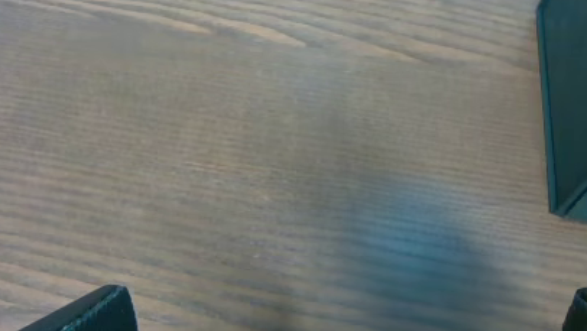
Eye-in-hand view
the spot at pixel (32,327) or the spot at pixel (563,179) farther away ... the spot at pixel (563,179)
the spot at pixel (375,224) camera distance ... 23.1 cm
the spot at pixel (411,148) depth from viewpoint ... 25.8 cm
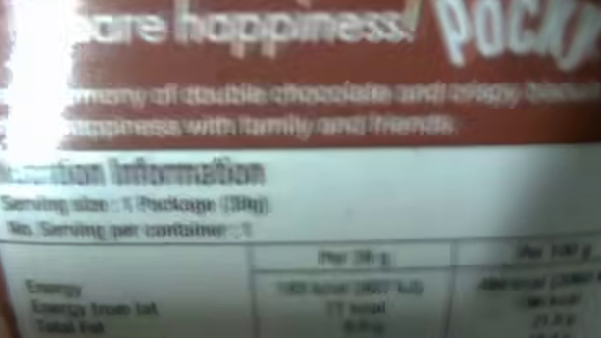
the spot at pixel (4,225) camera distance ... 5.3 cm
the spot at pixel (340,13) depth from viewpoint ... 4.5 cm
